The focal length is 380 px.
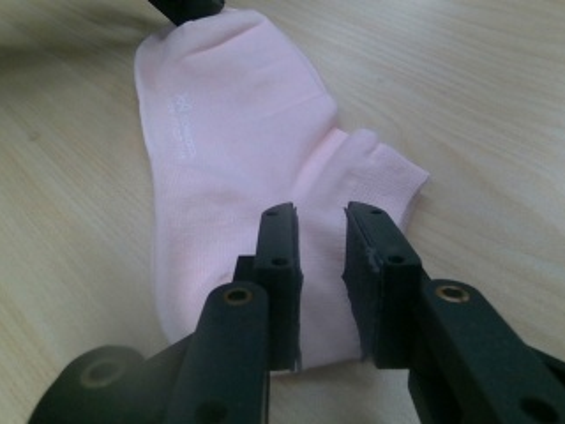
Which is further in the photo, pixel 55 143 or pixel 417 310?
pixel 55 143

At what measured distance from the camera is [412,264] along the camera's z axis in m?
0.07

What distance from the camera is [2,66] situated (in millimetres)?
209

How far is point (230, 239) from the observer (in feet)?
0.39

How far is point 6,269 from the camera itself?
135mm

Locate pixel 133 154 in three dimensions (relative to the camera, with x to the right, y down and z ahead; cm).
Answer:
(-6.4, -2.4, 16.4)

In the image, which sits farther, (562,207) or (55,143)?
(55,143)

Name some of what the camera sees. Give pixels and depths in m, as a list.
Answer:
- sock (232, 133): 0.162 m

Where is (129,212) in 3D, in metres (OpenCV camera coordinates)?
(-0.058, 0.000, 0.146)

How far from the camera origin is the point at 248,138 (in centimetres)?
15.9

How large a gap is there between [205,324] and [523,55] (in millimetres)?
206

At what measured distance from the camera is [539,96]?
0.561 feet

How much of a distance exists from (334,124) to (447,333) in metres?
0.12

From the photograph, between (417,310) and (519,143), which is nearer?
(417,310)

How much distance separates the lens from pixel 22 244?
0.462 ft

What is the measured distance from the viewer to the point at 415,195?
0.13 metres

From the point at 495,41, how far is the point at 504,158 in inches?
3.31

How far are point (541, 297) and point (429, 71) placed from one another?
11.6cm
